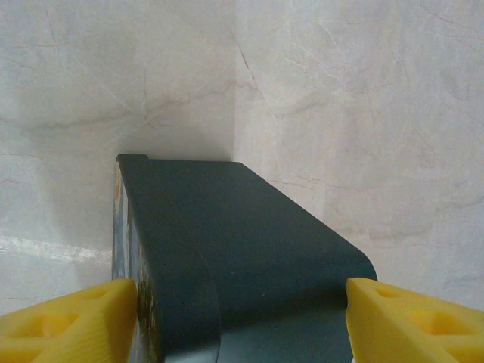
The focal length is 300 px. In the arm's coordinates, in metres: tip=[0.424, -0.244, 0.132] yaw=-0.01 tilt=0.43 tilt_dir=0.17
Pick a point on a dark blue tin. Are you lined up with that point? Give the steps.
Dark blue tin: at (249, 242)
Spot straight below the gripper: (240, 294)
Gap right in the image ≈ 0.008 m
Gap up in the image ≈ 0.011 m
Image right, in the arm's axes = (cos(yaw), sin(yaw)) = (cos(-0.01), sin(-0.01)) = (1.000, -0.010)
Image up, in the arm's axes = (-sin(yaw), cos(yaw)) = (0.010, 1.000)
Move = gap right · image right + gap up · image up = 0.008 · (1.000, -0.010) + 0.011 · (0.010, 1.000) = (0.008, 0.011) m
Target = tip + move = (0.424, -0.244) + (0.008, 0.011) = (0.432, -0.233) m
Distance to move = √(0.008² + 0.011²) = 0.014 m
Lined up (within 0.02 m)? 0.014 < 0.02, so yes
